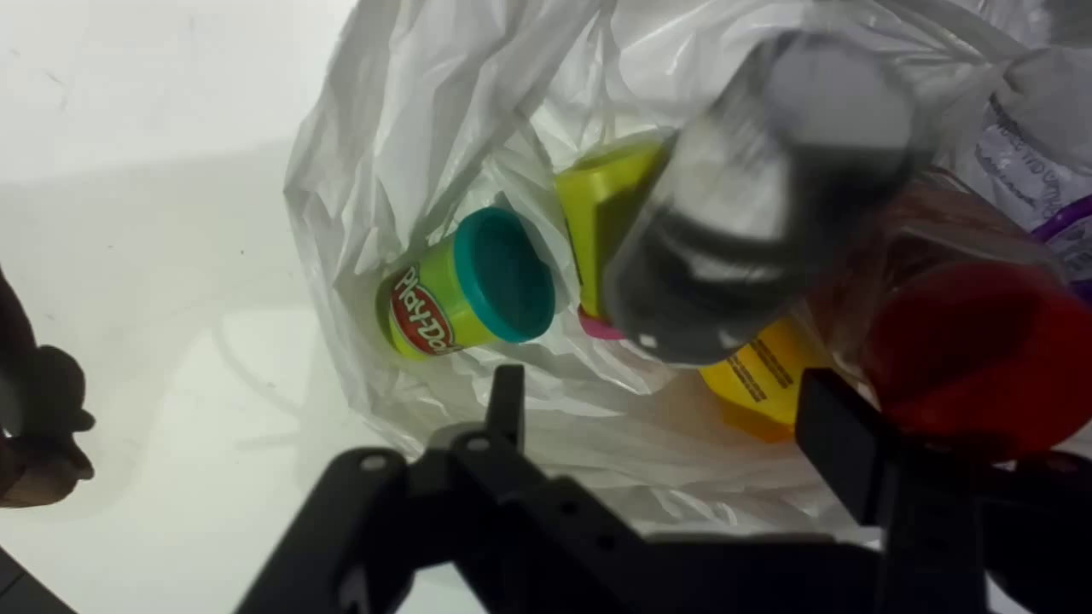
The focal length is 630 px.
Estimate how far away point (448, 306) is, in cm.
21.4
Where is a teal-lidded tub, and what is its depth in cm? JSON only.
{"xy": [465, 290], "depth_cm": 20.7}
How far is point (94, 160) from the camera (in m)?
0.267
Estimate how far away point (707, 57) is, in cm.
20.0
